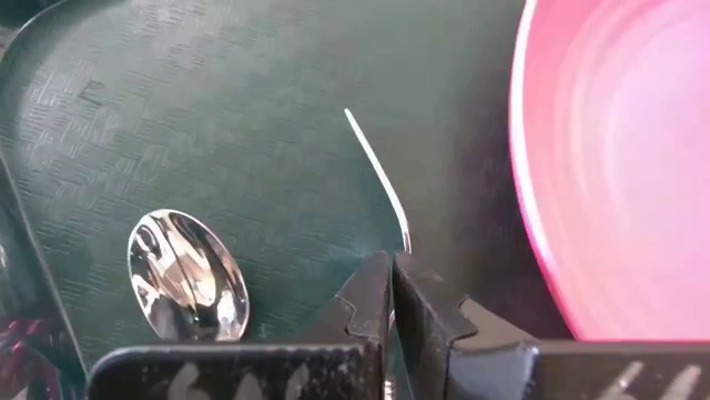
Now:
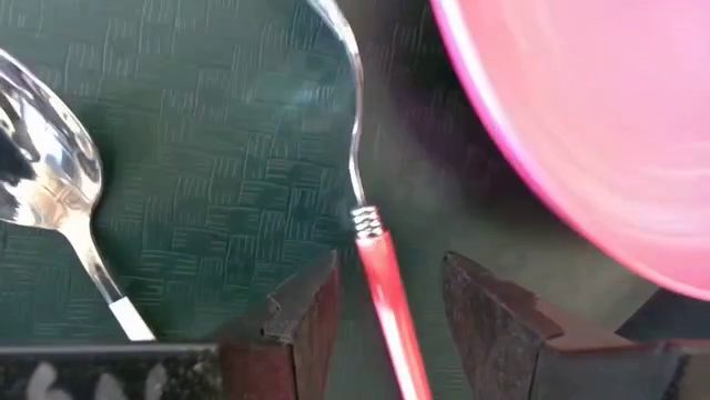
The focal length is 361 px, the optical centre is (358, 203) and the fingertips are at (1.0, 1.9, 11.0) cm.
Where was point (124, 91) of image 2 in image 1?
[275, 257]
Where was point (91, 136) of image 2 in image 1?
[247, 288]
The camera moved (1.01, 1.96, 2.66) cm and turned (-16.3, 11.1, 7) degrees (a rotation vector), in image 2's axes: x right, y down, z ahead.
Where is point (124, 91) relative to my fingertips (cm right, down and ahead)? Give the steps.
In image 1: (275, 257)
Lens distortion: small
Corrected for the turn = (275, 257) rotated by (16.3, -11.1, -7) degrees = (199, 169)
Parallax in y = 169 - 91 = 78 px
Pixels from centre = 169 - 203 = -34 px
Depth = (focal length * move down - pixels from centre * move ahead) / parallax = (361 * 1.96 - (-34) * 2.66) / 78 = (707.56 - (-90.44)) / 78 = 798 / 78 = 10.2 cm
Right of the camera = (x - centre x) * depth / focal length = (124 - 358) * 10.2 / 361 = -6.6 cm
Down from the camera = (y - centre y) * depth / focal length = (91 - 203) * 10.2 / 361 = -3.2 cm
Offset = (right, down, depth) - fingertips = (-6.6, -3.2, 10.2) - (1.0, 1.9, 11.0) = (-7.6, -5.1, -0.8) cm
Is that point where the fingertips would close? no
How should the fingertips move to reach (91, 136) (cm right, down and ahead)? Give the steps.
In image 1: (247, 288)
Lens distortion: small
Corrected for the turn = (247, 288) rotated by (16.3, -11.1, -7) degrees = (175, 204)
Parallax in x = 175 - 91 = 84 px
Pixels from centre = 175 - 358 = -183 px
Depth = (focal length * move right - pixels from centre * move ahead) / parallax = (361 * 1.01 - (-183) * 2.66) / 84 = (364.61 - (-486.78)) / 84 = 851.39 / 84 = 10.1 cm
Right of the camera = (x - centre x) * depth / focal length = (91 - 358) * 10.1 / 361 = -7.5 cm
Down from the camera = (y - centre y) * depth / focal length = (136 - 203) * 10.1 / 361 = -1.9 cm
Offset = (right, down, depth) - fingertips = (-7.5, -1.9, 10.1) - (1.0, 1.9, 11.0) = (-8.5, -3.8, -0.9) cm
Is that point where the fingertips would close? no
